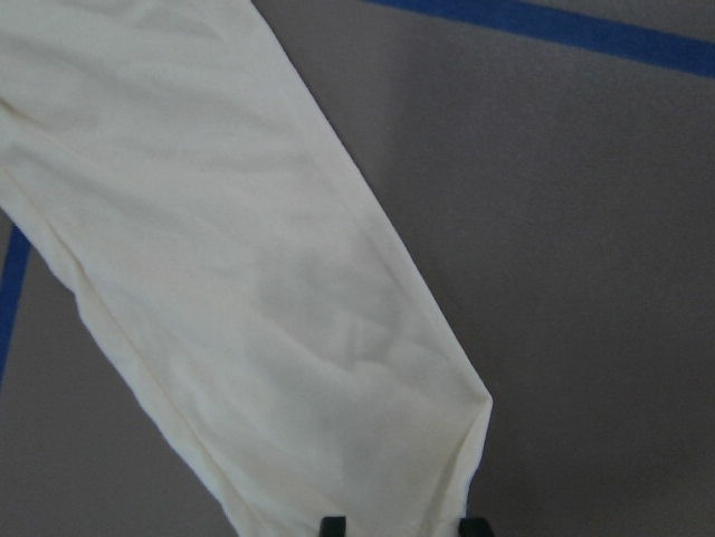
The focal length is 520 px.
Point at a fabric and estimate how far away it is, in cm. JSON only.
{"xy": [180, 179], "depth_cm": 18.7}
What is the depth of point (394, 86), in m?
0.173
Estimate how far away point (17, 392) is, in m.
0.204
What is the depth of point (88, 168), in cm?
19.3
